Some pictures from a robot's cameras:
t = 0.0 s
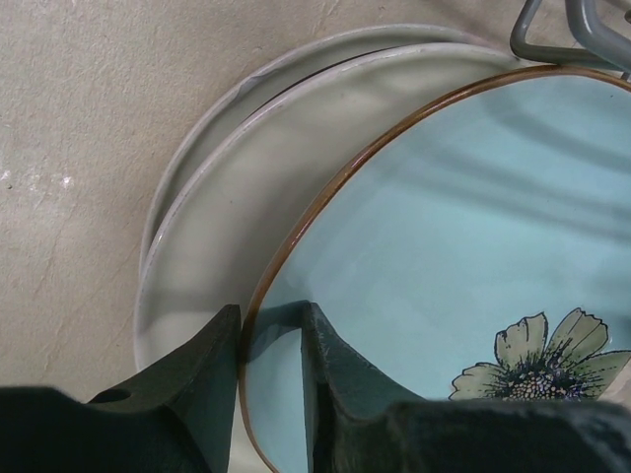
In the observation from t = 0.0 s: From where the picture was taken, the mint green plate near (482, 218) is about 160 mm away.
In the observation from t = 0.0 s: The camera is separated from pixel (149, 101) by 154 mm.
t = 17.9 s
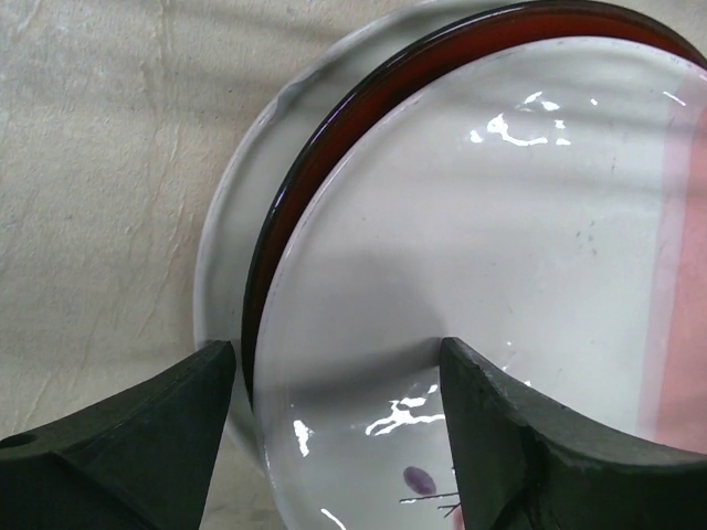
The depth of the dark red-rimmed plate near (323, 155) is 134 mm.
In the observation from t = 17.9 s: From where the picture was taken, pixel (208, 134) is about 149 mm away.
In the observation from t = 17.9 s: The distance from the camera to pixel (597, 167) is 150 mm.
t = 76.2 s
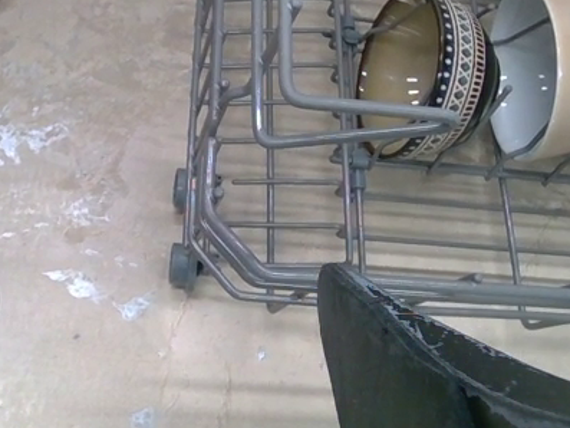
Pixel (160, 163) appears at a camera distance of 432 mm.
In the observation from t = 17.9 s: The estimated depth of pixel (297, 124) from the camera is 150 mm.
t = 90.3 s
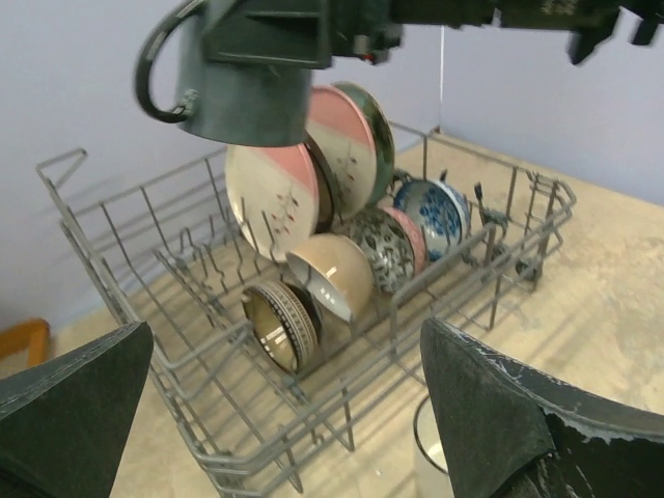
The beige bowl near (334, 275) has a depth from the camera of 485 mm.
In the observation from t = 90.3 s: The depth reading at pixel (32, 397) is 80 mm.
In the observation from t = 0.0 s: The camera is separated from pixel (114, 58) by 144 mm.
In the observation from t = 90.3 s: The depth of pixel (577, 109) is 789 mm.
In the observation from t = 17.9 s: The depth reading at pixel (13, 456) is 60 mm.
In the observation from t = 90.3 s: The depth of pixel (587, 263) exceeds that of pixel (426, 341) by 503 mm.
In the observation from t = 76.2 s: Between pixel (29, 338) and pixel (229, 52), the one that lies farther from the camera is pixel (229, 52).
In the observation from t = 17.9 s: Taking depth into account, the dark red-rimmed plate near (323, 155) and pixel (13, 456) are 99 mm apart.
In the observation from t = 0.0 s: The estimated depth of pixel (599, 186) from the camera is 164 mm.
